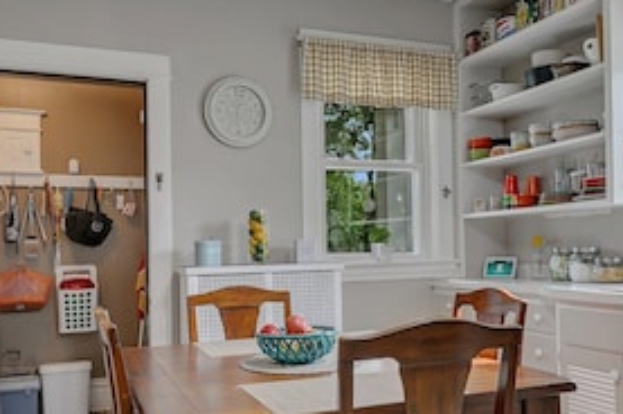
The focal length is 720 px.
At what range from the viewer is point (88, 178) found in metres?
5.26

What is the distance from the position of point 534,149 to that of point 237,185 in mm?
1614

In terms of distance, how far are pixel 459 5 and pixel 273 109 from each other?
1376 millimetres

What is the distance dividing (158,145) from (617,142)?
2.28m

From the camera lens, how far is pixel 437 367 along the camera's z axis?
4.73 feet

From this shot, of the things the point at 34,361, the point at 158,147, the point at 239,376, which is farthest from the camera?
the point at 34,361

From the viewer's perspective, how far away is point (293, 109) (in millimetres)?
4145

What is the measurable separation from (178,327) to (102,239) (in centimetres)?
169

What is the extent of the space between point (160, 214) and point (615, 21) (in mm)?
2404

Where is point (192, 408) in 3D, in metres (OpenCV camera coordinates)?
(-0.26, 0.45, 1.58)

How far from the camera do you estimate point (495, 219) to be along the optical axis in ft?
14.6

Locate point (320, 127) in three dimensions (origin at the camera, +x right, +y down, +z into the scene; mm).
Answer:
(59, -454, 4203)

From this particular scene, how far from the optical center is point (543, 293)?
3.23 meters

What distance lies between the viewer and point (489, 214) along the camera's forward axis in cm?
416

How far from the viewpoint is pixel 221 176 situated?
13.0 ft

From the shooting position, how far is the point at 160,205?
3.82 metres

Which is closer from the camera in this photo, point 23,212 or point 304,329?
point 304,329

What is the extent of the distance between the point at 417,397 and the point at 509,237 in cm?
322

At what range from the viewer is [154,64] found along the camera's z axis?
12.6 feet

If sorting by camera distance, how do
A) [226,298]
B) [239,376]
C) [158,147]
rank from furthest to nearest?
1. [158,147]
2. [226,298]
3. [239,376]

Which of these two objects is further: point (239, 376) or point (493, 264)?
point (493, 264)

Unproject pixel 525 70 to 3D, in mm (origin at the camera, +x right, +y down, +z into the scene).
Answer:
(1275, -801, 4280)

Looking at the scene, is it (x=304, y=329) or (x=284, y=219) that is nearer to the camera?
(x=304, y=329)
